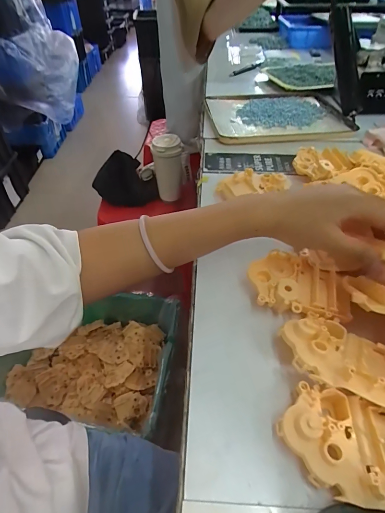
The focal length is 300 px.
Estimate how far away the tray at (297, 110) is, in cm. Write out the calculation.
Opposite edges: (214, 134), (357, 130)
Physical span ~ 28.2 cm
Span in pixels = sqrt((357 - 214)**2 + (134 - 130)**2) = 143 px
Distance from the camera = focal length * physical span / span in pixels = 300 * 28.2 / 143 = 59.2 cm
